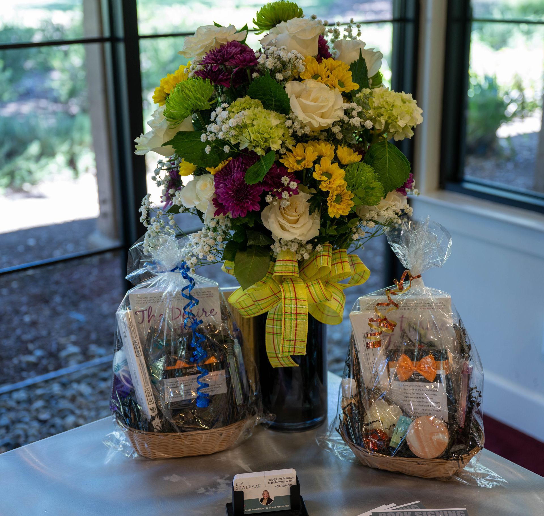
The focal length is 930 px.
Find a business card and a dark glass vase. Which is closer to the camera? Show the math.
Business card: pixel (266, 490), depth: about 134.6 cm
Dark glass vase: pixel (296, 382), depth: about 152.7 cm
Depths: 134.6 < 152.7
Closer: business card
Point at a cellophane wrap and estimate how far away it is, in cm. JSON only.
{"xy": [411, 373], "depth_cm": 140.5}
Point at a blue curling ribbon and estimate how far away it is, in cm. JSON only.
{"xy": [196, 335], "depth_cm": 146.0}
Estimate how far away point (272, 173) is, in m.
1.35
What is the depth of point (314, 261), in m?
1.44
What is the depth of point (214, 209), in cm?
136.3
